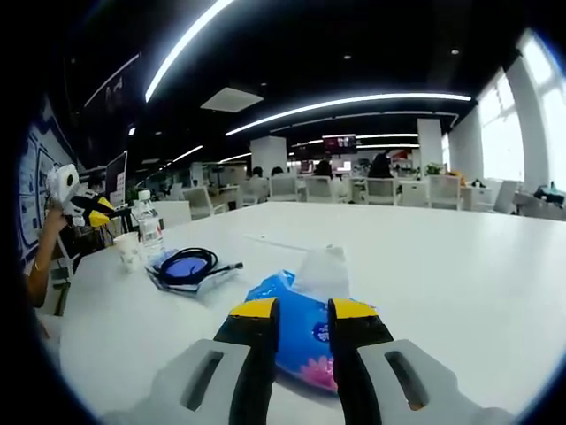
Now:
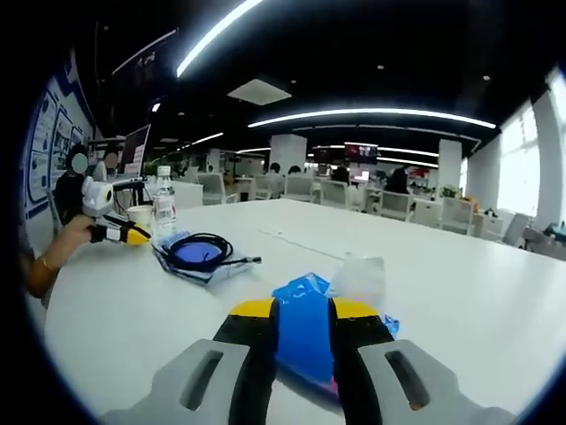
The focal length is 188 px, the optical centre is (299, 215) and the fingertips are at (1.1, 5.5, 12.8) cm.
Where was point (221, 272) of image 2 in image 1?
[207, 281]
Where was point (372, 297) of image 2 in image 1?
[337, 287]
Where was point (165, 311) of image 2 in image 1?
[161, 324]
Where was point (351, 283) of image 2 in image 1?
[315, 275]
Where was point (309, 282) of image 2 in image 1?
[280, 280]
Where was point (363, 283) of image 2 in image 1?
[326, 274]
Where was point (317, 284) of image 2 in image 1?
[287, 281]
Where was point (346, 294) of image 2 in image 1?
[310, 287]
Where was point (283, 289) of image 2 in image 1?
[257, 289]
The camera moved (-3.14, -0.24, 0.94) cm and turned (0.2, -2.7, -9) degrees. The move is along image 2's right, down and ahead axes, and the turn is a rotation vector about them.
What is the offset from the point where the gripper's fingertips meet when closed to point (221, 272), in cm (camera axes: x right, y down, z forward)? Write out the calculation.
In image 1: (207, 281)
Lens distortion: too large to triangulate
Depth: about 26.7 cm
Right of the camera: about -12.2 cm
Down from the camera: about 8.9 cm
From the fingertips = (right, down, depth) - fingertips = (-12.2, 8.9, 26.7) - (1.1, 5.5, 12.8) = (-13.3, 3.4, 13.9) cm
Between the fingers? no
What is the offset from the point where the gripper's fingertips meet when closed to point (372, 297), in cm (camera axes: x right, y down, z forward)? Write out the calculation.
In image 1: (337, 287)
Lens distortion: too large to triangulate
Depth: about 13.3 cm
Right of the camera: about 5.9 cm
Down from the camera: about 6.6 cm
From the fingertips = (right, down, depth) - fingertips = (5.9, 6.6, 13.3) - (1.1, 5.5, 12.8) = (4.8, 1.1, 0.5) cm
Between the fingers? maybe
